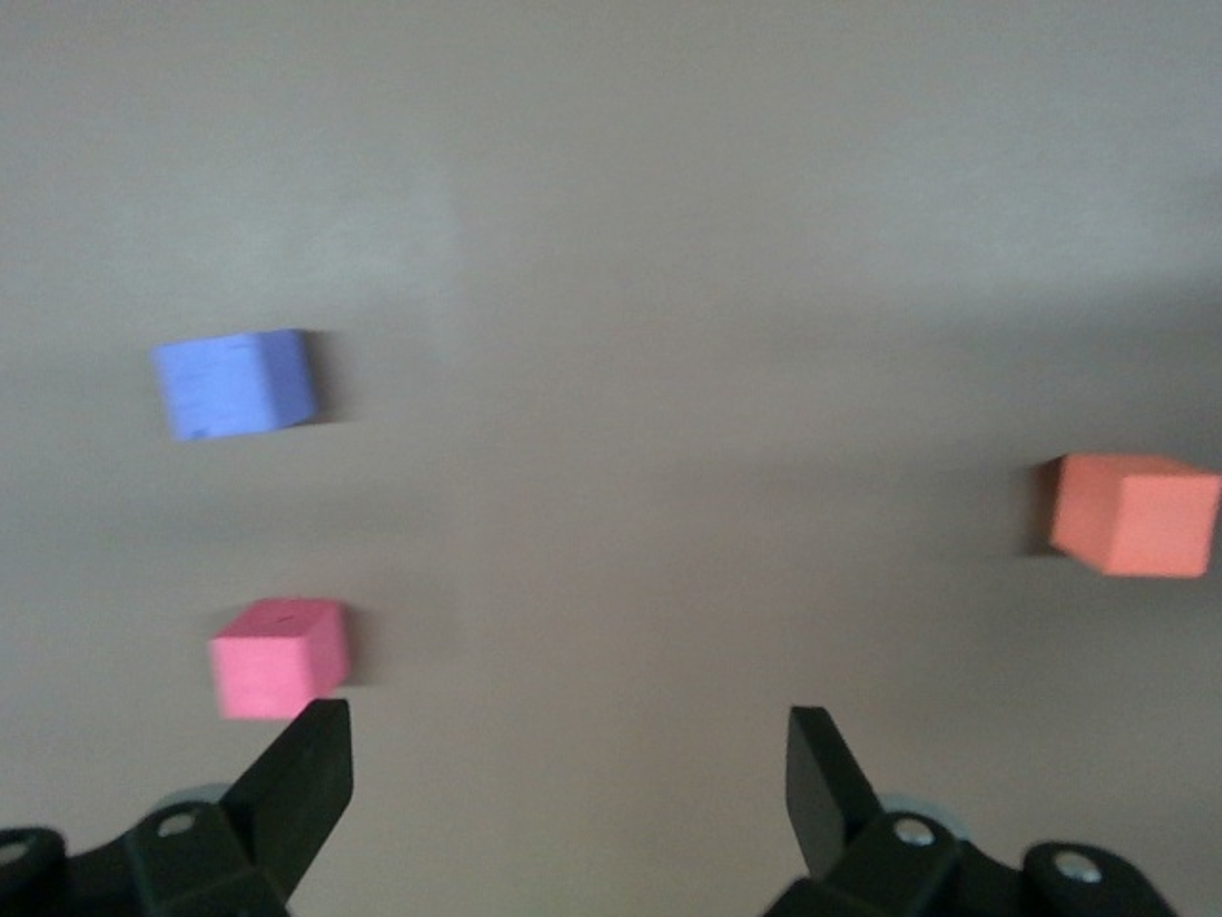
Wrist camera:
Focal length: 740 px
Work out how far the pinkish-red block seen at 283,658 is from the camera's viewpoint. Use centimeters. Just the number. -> 48.1
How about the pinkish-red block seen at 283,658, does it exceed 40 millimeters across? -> Yes
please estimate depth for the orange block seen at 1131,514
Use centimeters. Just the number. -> 43.9
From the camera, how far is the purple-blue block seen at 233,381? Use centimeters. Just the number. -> 43.5
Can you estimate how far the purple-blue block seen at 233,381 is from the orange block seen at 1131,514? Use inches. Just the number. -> 21.3
